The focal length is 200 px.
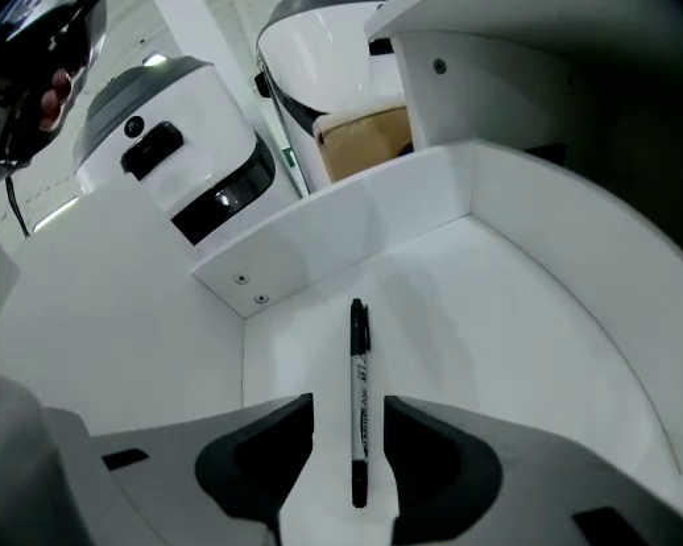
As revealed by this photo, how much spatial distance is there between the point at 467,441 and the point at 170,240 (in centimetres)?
24.4

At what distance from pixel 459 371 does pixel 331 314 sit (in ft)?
0.371

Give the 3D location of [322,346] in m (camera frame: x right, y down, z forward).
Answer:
(-0.016, 0.061, 0.158)

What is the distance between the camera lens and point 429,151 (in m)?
0.164

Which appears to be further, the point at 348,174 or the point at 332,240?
the point at 348,174

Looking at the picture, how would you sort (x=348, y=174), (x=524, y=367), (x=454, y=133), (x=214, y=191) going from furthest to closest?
(x=214, y=191) > (x=348, y=174) > (x=454, y=133) > (x=524, y=367)

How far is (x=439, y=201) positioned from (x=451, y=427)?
196mm

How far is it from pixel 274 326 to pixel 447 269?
0.174 m

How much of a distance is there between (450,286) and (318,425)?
15.0 cm

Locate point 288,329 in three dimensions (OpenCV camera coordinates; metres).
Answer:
(-0.052, 0.053, 0.182)

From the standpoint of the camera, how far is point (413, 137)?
17.9cm

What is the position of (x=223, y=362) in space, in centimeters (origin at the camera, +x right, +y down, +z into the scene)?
(-10.7, 7.7, 15.2)

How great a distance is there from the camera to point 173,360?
0.108m

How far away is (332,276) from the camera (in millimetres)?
208

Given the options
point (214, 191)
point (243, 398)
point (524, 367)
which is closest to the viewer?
point (524, 367)

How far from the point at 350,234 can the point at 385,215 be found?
3.8 cm

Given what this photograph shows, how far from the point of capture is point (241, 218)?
537mm

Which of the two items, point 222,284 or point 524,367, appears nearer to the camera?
point 524,367

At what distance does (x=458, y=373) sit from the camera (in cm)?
10.8

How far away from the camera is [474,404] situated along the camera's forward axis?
0.302 feet

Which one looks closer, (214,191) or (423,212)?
(423,212)

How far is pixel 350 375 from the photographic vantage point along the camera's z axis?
134 mm

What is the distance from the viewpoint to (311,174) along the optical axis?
706 mm
